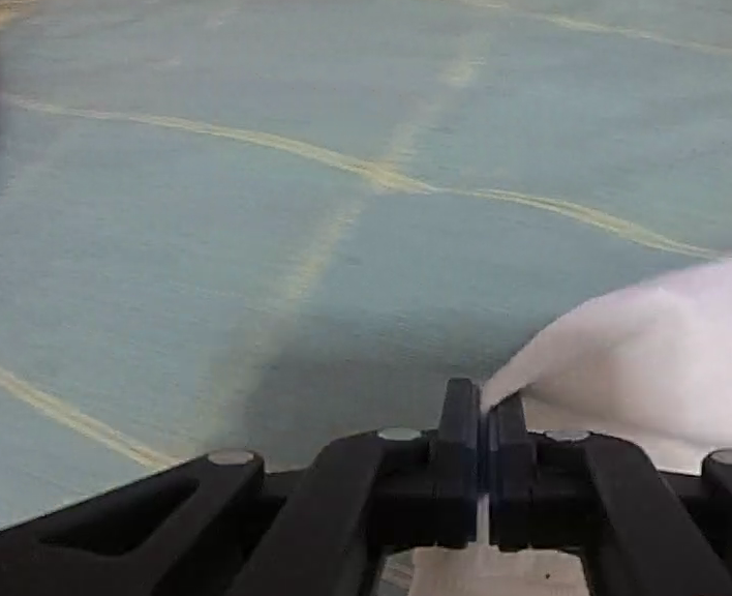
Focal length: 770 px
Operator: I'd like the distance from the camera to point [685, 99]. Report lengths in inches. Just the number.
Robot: 11.7
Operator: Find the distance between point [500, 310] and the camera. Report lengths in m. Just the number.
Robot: 0.237
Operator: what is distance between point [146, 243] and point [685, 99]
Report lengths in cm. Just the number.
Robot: 22.6
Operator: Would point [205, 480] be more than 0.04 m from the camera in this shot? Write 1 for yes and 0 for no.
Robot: 1
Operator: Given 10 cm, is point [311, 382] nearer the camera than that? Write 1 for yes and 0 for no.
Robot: 0
